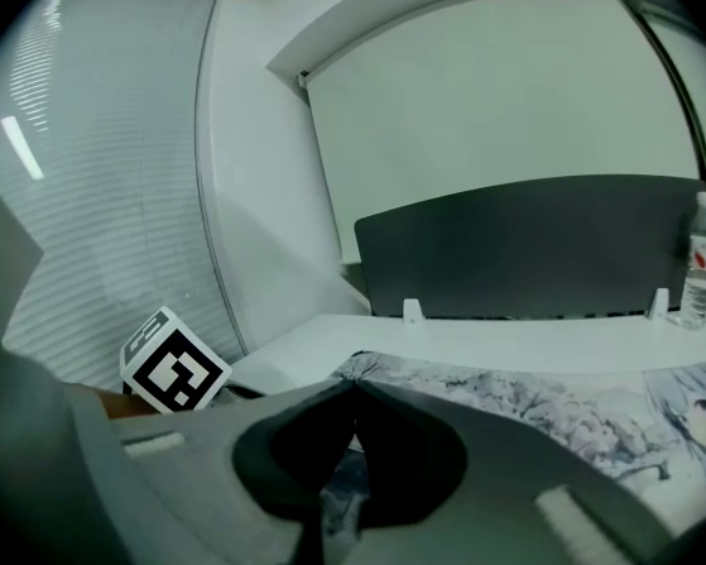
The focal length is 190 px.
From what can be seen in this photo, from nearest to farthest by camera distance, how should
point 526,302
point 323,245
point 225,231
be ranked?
point 526,302, point 225,231, point 323,245

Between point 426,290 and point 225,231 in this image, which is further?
point 225,231

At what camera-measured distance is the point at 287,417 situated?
6.0 cm

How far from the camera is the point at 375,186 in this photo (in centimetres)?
57.0

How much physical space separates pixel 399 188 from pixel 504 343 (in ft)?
1.574

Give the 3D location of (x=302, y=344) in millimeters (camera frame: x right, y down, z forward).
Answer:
(-122, 150, 441)

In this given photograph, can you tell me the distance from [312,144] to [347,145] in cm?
19.2

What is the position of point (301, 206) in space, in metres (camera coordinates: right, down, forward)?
(-0.180, -0.263, 0.627)

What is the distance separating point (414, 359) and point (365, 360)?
0.086 m

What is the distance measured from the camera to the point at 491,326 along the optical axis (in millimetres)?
314

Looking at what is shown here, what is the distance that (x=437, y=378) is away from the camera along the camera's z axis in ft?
0.780

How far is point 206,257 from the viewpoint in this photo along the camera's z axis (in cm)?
40.9

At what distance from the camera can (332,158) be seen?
0.626 metres

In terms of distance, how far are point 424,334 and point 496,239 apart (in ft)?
0.727

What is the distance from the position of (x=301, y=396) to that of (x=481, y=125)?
641mm

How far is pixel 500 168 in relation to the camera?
36.5 centimetres

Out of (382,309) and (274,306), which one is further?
(274,306)

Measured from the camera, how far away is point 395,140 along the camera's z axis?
1.613 ft

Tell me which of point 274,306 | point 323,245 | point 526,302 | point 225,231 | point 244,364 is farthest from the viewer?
point 323,245

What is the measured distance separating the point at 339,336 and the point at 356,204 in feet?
1.443

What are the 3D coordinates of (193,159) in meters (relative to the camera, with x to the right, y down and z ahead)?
(-0.417, -0.324, 0.365)

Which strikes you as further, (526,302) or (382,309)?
(382,309)

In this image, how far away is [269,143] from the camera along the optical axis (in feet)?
1.717
